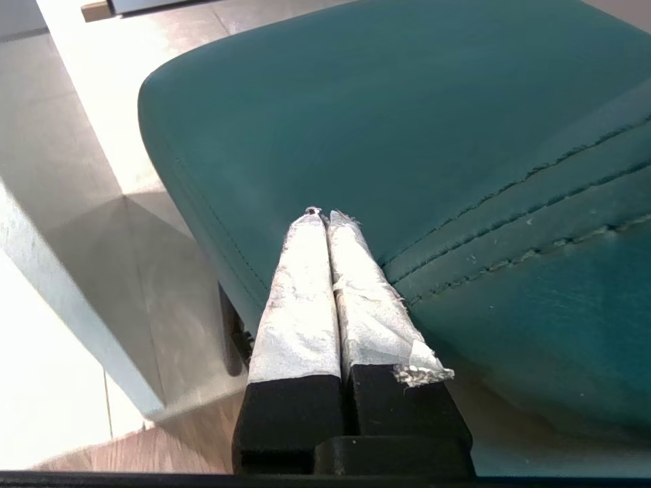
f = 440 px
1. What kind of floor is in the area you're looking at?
The floor is mostly pale tile, with some wood-look flooring at the bottom left.
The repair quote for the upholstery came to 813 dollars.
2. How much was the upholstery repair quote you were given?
The upholstery repair quote was 813 dollars.
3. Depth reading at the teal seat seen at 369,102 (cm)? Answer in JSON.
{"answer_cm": 31.8}
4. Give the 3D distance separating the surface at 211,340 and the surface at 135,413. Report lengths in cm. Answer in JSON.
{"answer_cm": 18.6}
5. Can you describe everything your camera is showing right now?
My gripper's two fingers, black at the base and wrapped in worn silvery-white tape, point at a teal padded seat with stitched seams. Behind it is a pale tiled floor with bright light and shadows on it, and a patch of wood-look flooring shows at the bottom left.
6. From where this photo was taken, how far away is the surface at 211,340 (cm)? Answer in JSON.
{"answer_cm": 83.8}
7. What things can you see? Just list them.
Teal padded seat, taped gripper fingers, tiled floor, wood-look flooring
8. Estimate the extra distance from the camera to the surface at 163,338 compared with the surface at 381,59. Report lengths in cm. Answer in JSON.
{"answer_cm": 47.7}
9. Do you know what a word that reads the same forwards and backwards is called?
A word that reads the same in both directions is called a palindrome.
